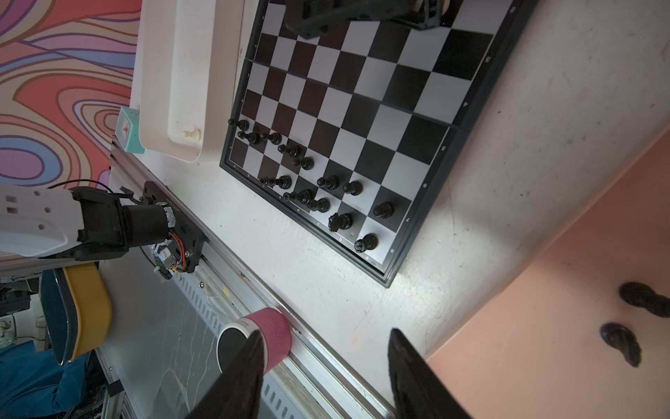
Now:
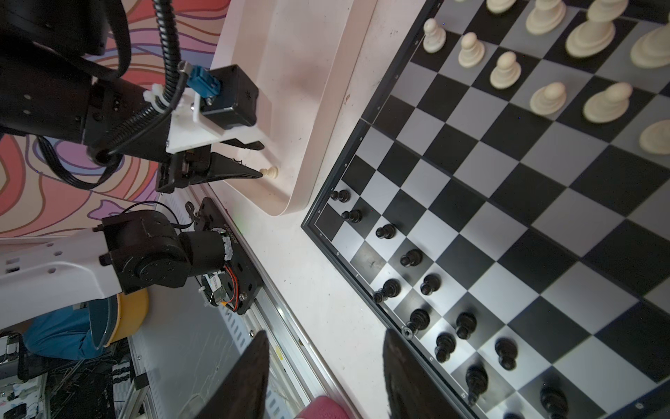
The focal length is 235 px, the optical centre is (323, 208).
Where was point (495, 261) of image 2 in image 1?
[340, 128]
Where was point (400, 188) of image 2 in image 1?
[278, 101]
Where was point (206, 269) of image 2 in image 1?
[150, 238]
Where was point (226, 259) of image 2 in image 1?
[170, 226]
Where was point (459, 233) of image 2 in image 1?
[317, 118]
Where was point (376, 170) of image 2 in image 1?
[262, 95]
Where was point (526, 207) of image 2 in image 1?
[349, 81]
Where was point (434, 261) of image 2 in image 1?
[307, 147]
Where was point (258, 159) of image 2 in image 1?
[184, 129]
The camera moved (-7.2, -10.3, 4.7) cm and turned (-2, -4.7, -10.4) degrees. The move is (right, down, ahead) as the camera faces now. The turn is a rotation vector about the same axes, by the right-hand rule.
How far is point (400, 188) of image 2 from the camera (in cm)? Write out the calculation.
In image 1: (278, 101)
Lens distortion: small, but non-square pixels can throw off triangulation
Depth ≈ 20.0 cm
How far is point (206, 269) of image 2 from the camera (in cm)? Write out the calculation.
In image 1: (150, 238)
Lens distortion: small
Corrected for the turn = (150, 238) rotated by (2, 4.7, 10.4) degrees = (177, 200)
Parallax in y = 200 - 269 = -69 px
Pixels from centre = 200 - 208 = -8 px
Depth = (focal length · move down - pixels from centre · move ahead) / parallax = (235 · (-10.3) - (-8) · 4.7) / (-69) = (-2420.5 - (-37.6)) / (-69) = -2382.9 / (-69) = 34.5 cm
